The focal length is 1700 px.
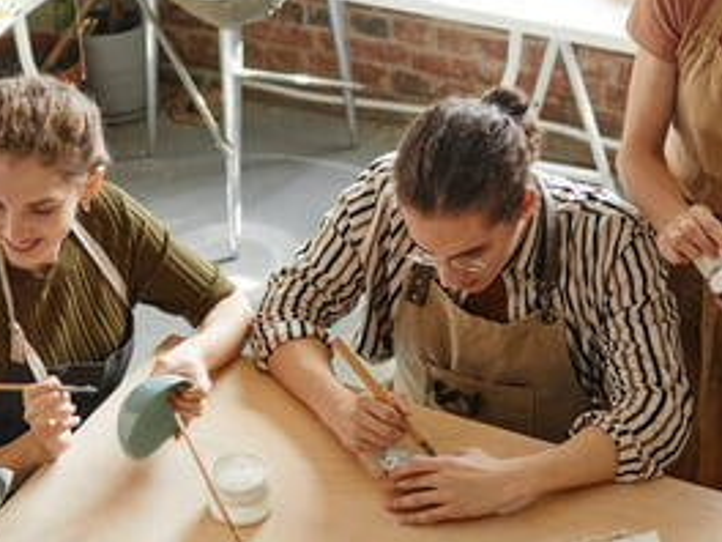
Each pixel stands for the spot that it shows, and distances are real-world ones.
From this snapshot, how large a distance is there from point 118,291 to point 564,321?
0.72 metres

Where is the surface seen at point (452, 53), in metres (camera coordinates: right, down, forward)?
(0.27, -0.65, 5.11)

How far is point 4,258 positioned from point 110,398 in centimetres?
27

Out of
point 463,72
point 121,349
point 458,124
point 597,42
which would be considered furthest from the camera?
point 463,72

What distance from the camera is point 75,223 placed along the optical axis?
266cm

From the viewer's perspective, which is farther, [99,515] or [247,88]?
[247,88]

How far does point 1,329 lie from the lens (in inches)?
103

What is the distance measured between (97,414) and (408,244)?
0.55 metres

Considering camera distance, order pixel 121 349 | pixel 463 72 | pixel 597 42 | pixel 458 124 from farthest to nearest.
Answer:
pixel 463 72, pixel 597 42, pixel 121 349, pixel 458 124

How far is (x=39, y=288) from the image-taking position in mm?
2627

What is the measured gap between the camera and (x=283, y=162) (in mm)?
5043

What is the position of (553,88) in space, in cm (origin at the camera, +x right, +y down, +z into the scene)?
(57, -53, 503)

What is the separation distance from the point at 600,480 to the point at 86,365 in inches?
33.9

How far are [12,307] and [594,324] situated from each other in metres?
0.89

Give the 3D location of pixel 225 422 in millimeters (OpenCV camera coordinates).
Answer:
(-205, 230, 2571)

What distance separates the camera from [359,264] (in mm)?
2655

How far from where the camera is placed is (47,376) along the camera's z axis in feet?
8.72

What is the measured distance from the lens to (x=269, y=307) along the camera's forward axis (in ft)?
8.78

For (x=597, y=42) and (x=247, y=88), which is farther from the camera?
(x=247, y=88)

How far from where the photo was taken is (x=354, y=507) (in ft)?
7.85

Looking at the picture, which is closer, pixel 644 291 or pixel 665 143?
pixel 644 291

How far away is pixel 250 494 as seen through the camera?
7.71ft

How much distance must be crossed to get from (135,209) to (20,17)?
59.9 inches
